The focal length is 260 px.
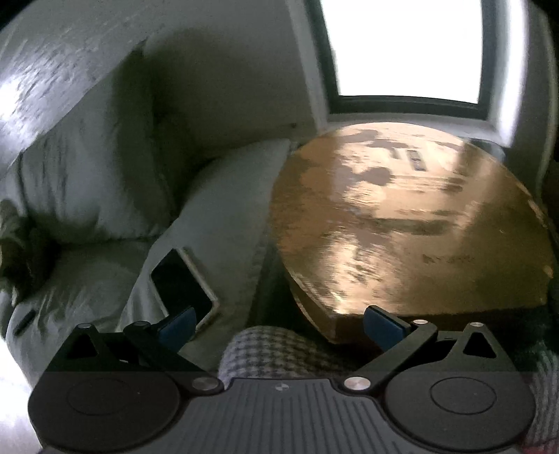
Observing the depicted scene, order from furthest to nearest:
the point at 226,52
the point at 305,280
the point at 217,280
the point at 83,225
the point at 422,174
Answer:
the point at 83,225 > the point at 226,52 > the point at 217,280 > the point at 422,174 > the point at 305,280

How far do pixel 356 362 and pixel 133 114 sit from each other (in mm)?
631

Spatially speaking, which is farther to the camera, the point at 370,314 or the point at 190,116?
the point at 190,116

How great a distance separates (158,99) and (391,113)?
2.071 feet

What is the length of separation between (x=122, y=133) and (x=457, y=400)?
64.7 cm

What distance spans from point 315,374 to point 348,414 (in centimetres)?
22.8

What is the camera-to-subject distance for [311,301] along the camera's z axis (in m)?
0.20

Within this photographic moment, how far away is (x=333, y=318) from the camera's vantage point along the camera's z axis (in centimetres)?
18.5

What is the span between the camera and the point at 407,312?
0.550 feet

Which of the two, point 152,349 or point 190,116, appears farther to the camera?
point 190,116

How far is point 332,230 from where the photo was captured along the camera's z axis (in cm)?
23.7

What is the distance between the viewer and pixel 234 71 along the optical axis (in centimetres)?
50.0

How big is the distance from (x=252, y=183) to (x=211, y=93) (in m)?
0.30

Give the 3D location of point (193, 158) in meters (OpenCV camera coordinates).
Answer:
(-0.237, -0.231, 0.633)

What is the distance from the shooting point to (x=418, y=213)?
0.23 metres

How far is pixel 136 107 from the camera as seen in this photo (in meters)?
0.46

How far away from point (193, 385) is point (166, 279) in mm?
376

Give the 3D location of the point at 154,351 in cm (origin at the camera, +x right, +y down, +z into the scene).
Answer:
(-4.3, 3.6, 7.4)

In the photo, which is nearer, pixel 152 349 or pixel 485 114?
pixel 152 349

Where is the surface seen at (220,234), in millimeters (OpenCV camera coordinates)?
(-103, -17, 420)

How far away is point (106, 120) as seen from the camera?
0.45 meters

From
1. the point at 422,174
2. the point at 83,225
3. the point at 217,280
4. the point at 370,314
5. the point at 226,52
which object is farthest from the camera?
the point at 83,225

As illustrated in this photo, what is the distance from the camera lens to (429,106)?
1.808 ft
